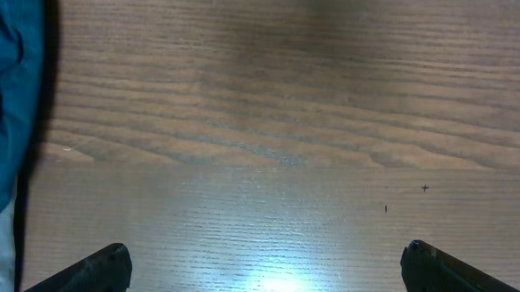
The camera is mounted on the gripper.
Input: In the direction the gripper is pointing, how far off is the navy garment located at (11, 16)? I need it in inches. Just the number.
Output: 6.9
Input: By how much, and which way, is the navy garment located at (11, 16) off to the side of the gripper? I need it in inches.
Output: left: 7.7
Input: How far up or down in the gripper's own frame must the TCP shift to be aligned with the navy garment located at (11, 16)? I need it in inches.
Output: up: 2.8
